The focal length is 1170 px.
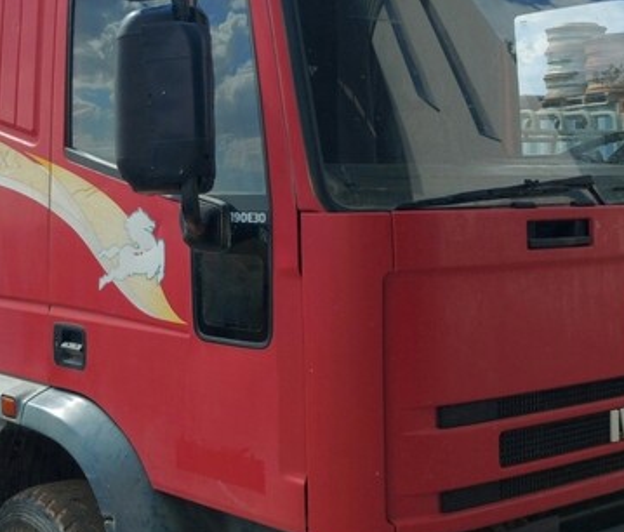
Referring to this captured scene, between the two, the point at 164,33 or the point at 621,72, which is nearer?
the point at 164,33

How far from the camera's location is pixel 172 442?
122 inches

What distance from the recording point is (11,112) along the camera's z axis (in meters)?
3.74

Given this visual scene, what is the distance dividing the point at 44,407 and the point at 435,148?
4.75ft

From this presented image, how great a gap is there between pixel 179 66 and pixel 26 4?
129 centimetres

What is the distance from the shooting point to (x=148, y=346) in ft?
10.4

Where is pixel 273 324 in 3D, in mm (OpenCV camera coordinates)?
(-91, 136, 2780)

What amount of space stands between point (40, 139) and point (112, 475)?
1076 millimetres

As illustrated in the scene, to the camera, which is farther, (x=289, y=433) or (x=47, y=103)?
(x=47, y=103)

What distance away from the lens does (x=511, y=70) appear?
3112 millimetres

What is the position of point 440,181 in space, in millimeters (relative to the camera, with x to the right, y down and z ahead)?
(308, -204, 2834)

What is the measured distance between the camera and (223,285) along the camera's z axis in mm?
2936

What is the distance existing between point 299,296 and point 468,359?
0.42 meters

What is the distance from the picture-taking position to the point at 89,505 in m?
3.51

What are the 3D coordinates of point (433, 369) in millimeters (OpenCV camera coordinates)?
(275, 233, 2716)

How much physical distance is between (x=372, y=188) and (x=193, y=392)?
0.73 metres

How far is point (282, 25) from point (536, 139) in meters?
0.79

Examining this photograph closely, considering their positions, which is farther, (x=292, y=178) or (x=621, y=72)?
(x=621, y=72)

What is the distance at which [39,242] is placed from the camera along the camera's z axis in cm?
363

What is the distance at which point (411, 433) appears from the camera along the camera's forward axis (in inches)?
106

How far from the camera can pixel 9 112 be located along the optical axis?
3744 millimetres
